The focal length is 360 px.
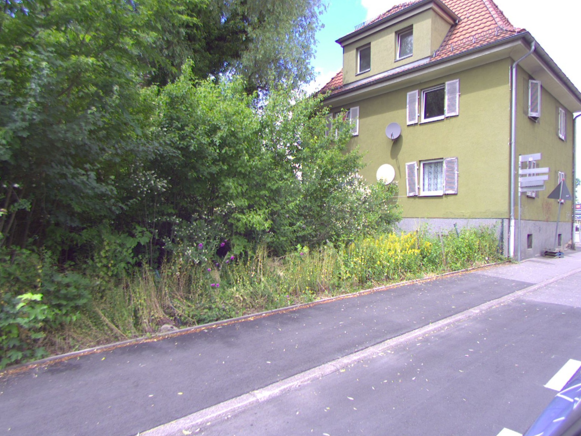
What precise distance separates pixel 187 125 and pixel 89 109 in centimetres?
185

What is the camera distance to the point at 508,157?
12203 millimetres

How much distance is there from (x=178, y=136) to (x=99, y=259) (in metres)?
2.18

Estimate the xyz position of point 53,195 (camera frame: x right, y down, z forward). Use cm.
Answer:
(-291, -26, 433)

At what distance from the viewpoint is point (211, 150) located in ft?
20.9

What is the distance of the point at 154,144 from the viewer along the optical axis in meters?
5.03

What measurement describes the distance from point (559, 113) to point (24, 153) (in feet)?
63.0

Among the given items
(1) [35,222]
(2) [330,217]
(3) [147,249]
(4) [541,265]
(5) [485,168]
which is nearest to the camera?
(1) [35,222]

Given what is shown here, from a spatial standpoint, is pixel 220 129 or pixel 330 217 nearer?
pixel 220 129

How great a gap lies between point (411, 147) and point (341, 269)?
9.42m

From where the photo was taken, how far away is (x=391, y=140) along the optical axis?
15.4 metres

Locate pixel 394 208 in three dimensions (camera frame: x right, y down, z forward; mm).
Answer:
(3511, -321, 12515)

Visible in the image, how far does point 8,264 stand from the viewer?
3.64m

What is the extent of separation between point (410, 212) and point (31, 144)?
43.8ft

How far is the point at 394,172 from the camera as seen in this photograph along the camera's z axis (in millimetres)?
14848

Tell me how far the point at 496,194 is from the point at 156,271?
11150 mm

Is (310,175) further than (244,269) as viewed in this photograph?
Yes

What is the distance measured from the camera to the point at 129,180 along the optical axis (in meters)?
5.50

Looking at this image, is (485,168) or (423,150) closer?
(485,168)

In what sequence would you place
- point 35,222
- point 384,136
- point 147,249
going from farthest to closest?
point 384,136, point 147,249, point 35,222

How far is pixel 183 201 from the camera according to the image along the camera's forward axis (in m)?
7.36

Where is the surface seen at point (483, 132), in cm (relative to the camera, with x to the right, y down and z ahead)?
(660, -282, 1279)

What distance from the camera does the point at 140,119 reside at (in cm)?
603
